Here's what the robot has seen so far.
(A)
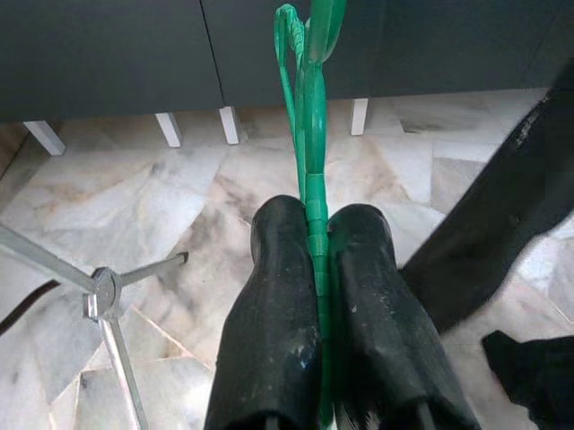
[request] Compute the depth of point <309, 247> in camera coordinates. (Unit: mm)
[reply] Approx. 86 mm
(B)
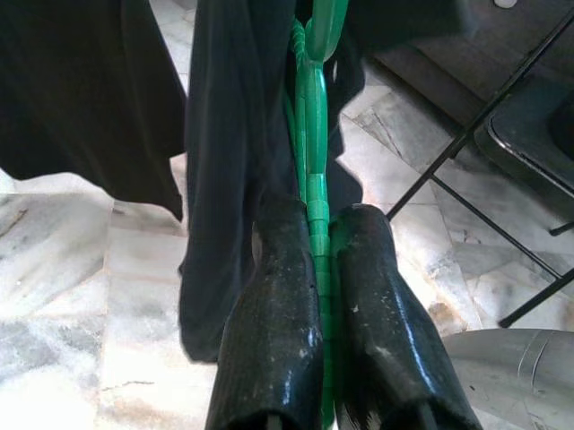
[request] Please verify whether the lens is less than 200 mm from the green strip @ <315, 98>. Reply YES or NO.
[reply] YES
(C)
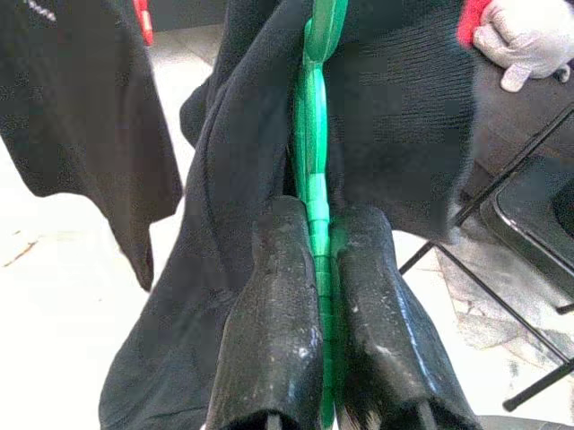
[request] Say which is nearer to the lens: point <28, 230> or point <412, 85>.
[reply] Point <412, 85>
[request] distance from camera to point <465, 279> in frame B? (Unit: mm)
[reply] Approx. 993 mm
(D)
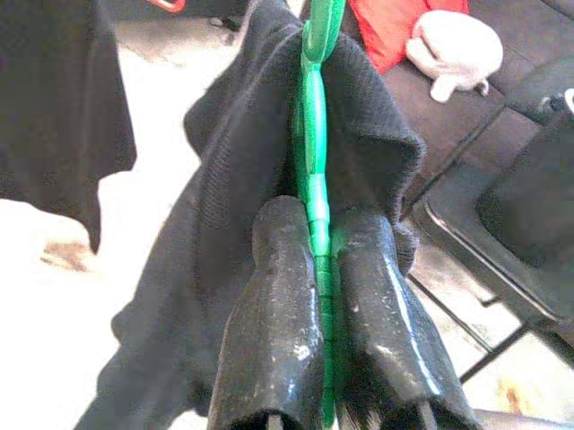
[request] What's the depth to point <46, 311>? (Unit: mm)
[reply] Approx. 732 mm
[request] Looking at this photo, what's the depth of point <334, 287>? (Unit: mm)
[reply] Approx. 74 mm
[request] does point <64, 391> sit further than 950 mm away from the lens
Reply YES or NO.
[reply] NO
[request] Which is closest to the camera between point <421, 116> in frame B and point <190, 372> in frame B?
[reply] Point <190, 372> in frame B
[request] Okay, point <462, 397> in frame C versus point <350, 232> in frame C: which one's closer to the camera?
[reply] Point <462, 397> in frame C
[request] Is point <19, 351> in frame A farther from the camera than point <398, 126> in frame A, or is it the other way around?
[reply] Point <398, 126> in frame A
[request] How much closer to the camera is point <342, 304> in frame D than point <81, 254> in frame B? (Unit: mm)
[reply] 731 mm
